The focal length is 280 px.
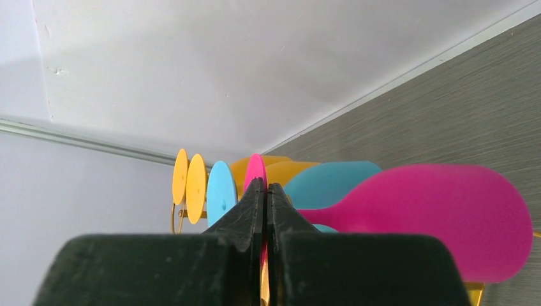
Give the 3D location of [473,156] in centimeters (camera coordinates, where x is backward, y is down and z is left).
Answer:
(-38.6, 0.4, -28.4)

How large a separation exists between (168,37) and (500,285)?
1.952 ft

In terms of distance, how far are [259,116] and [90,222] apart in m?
0.612

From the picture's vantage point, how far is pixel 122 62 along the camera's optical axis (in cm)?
53.2

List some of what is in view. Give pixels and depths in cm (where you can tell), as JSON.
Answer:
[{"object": "pink disc", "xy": [256, 168]}, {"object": "pink bowl", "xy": [446, 217], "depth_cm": 15.8}]

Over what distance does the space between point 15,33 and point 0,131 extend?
18.16 inches

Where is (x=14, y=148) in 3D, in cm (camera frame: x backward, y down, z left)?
(-77.8, -1.4, 73.2)

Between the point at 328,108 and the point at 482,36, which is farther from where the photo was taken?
the point at 328,108

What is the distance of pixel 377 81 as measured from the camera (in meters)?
0.562

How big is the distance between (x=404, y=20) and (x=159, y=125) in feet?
2.133

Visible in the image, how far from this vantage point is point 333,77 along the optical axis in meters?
0.557

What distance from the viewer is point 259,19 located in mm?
428

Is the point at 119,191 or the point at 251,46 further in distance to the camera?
the point at 119,191

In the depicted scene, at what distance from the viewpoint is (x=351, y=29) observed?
44.3 centimetres

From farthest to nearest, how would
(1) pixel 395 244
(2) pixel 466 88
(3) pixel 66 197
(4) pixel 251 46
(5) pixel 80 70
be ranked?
(3) pixel 66 197 → (5) pixel 80 70 → (4) pixel 251 46 → (2) pixel 466 88 → (1) pixel 395 244

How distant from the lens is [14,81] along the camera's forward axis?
0.602 metres

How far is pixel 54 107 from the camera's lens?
0.697m

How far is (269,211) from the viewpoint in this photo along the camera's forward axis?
9.7cm
